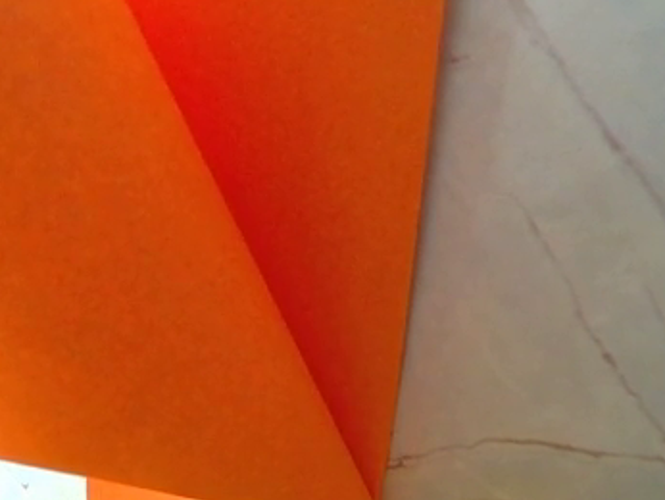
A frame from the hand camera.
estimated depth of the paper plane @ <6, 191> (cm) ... 7
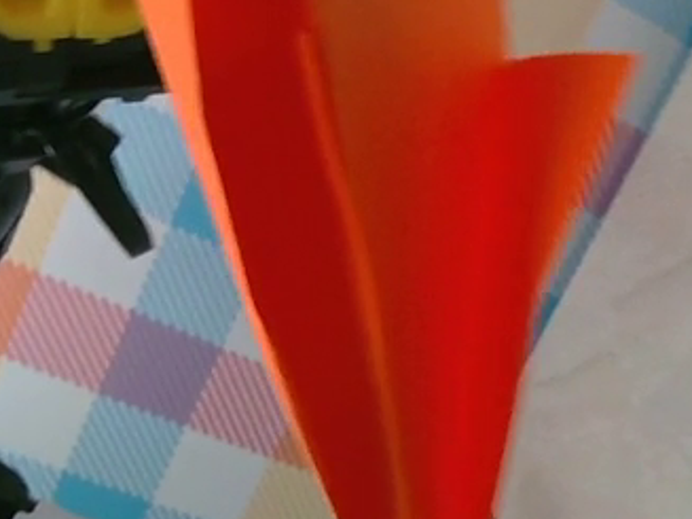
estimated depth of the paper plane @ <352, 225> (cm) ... 9
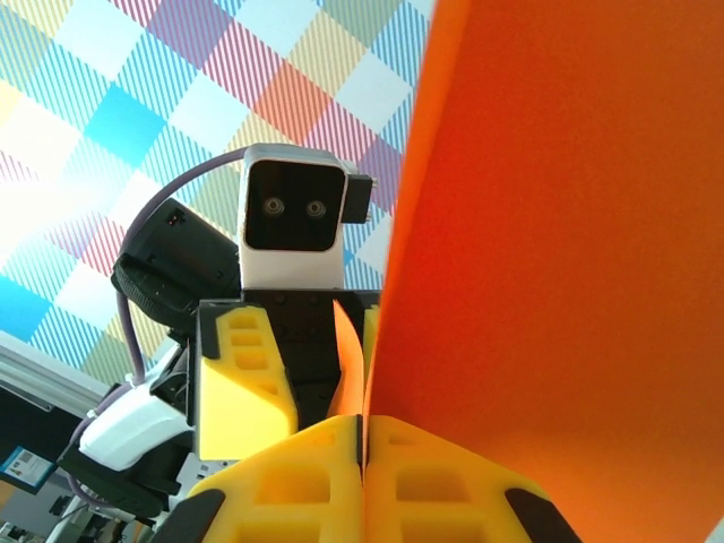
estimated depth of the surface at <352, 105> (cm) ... 60
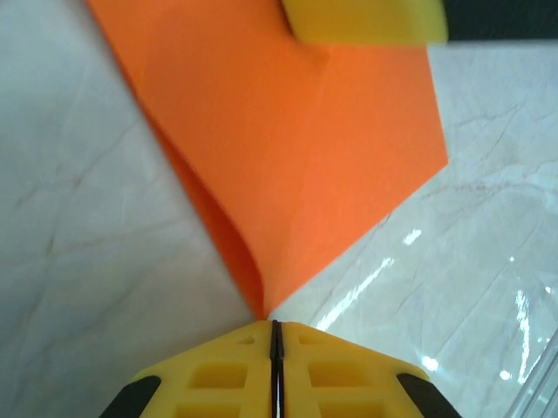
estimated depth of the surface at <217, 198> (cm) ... 8
